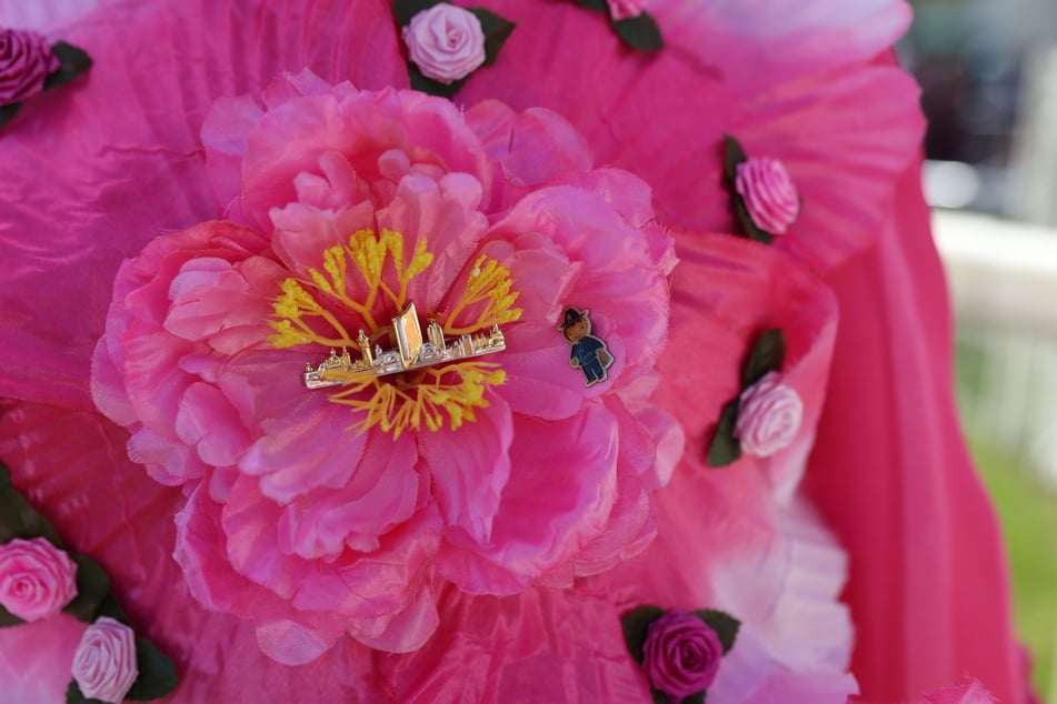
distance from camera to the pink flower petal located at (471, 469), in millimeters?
462 mm
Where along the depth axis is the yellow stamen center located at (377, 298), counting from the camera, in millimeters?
470 mm
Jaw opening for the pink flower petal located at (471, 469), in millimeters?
25 mm
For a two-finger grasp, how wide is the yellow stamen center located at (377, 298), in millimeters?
70 mm
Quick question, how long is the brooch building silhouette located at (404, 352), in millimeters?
59 mm
